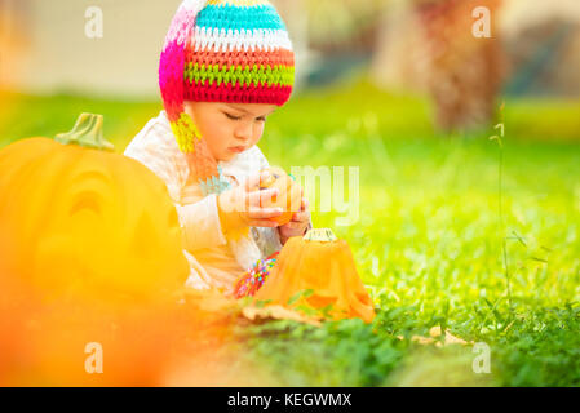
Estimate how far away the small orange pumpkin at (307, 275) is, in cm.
251.6
